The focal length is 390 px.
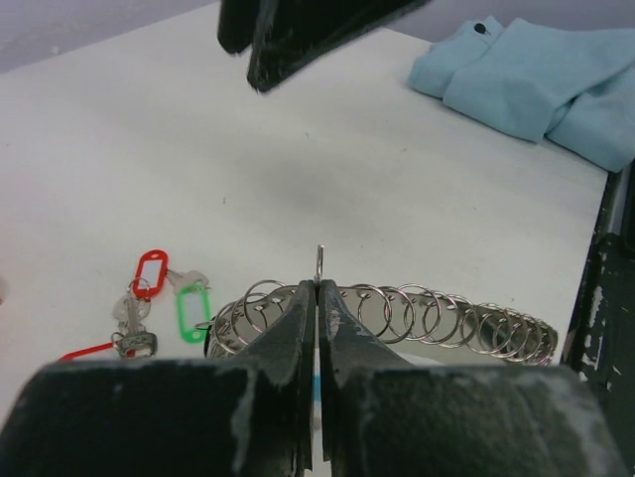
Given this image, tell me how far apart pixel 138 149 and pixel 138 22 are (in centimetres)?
36.1

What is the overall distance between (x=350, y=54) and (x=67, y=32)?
1.375 feet

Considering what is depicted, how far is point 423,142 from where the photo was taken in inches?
17.80

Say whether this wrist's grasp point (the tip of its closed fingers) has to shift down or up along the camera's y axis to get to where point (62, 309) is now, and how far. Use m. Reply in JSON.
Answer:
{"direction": "down", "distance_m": 0.033}

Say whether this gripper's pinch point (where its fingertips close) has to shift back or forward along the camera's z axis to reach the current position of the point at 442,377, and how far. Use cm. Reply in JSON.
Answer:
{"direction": "back", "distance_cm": 11.6}

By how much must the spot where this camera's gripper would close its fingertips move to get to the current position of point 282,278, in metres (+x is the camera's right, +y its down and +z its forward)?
(-0.031, 0.014, 0.162)

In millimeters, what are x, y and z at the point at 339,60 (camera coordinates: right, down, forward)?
(25, -270, 587)

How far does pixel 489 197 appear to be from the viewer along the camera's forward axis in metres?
0.40

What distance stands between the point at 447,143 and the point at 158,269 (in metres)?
0.34

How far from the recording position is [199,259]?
0.32 meters

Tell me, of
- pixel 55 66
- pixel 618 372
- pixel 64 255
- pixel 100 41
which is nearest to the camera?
pixel 618 372

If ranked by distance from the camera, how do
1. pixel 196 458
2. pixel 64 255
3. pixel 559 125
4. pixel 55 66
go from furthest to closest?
pixel 55 66 > pixel 559 125 > pixel 64 255 > pixel 196 458

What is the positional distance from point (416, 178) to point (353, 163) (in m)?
0.07

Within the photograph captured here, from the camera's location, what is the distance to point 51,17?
537mm

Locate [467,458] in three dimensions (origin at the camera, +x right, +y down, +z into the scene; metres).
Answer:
(0.011, 0.017, 0.029)

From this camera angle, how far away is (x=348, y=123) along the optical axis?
0.47 metres

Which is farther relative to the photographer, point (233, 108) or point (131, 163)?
point (233, 108)

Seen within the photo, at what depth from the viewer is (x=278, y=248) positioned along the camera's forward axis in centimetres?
33.2

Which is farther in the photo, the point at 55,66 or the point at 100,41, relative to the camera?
the point at 100,41

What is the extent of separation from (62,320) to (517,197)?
1.374 feet

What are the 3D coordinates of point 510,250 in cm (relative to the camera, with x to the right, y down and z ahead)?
(16.9, 1.2, 34.8)

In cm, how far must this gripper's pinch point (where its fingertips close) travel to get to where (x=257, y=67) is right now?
9.1

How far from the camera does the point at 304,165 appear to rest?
0.41 metres

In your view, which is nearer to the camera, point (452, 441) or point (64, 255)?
point (452, 441)

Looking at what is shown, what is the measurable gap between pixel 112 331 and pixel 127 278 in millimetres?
46

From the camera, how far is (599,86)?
0.47 meters

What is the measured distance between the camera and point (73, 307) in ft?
0.92
